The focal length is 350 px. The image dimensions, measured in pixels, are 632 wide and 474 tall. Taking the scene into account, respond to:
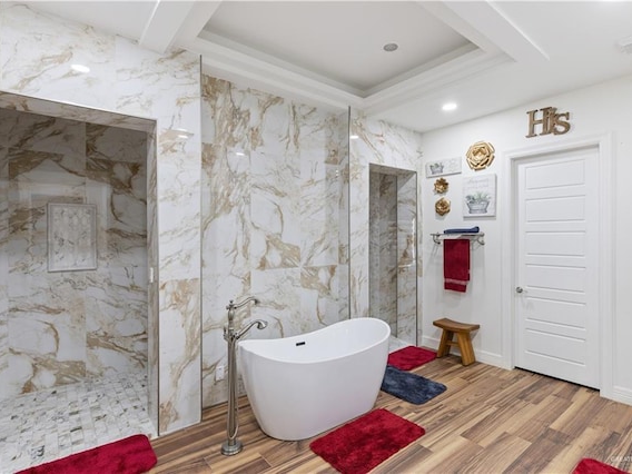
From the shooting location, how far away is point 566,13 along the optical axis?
205 centimetres

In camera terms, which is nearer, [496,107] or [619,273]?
[619,273]

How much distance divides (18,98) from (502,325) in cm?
433

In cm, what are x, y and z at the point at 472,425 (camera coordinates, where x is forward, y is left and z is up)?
(252, -114, -137)

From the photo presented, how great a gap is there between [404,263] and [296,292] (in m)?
1.76

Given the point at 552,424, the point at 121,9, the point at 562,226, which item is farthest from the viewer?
the point at 562,226

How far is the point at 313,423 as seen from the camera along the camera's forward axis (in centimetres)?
238

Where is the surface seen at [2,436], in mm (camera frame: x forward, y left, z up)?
(2409, 2152, -1373)

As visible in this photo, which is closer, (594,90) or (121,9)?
(121,9)

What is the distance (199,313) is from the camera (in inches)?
102

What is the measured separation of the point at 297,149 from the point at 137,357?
2649 mm

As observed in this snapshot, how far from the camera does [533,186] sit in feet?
11.2

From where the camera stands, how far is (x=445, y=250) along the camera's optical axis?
3.99 meters

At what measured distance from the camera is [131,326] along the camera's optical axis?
3518mm

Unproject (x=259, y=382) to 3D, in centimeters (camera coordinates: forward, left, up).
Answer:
(232, 37, -96)

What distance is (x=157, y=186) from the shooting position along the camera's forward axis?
2429mm

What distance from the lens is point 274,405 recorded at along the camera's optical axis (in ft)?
7.57

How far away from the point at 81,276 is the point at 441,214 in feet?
12.6

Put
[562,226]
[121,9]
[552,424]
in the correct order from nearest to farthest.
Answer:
[121,9] → [552,424] → [562,226]

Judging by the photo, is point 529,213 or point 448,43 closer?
point 448,43

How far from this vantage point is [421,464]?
2097mm

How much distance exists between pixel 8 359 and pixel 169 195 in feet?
7.06

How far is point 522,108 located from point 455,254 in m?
1.60
